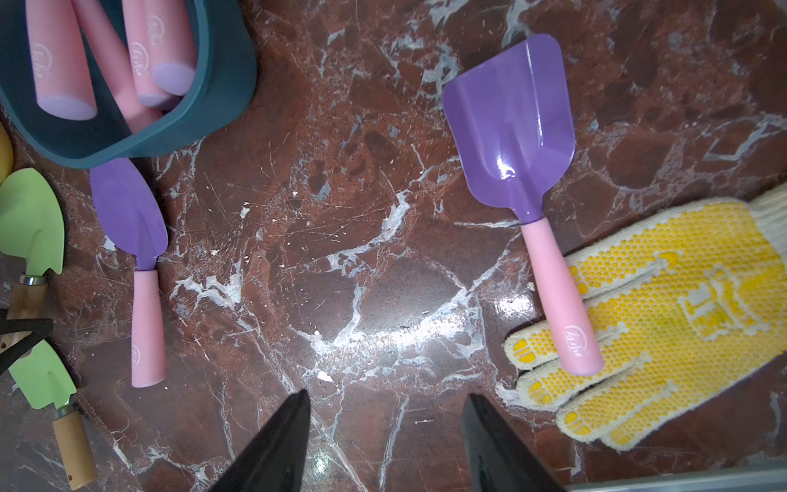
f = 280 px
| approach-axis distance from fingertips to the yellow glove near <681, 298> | 0.09 m |
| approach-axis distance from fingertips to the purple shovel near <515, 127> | 0.13 m |
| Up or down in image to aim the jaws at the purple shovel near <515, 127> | up |
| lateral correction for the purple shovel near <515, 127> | right 0.08 m |
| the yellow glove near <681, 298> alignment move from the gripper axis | right 0.19 m, down 0.02 m |
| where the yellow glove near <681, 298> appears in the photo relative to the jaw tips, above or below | above |
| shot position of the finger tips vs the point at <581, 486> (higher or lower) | higher |
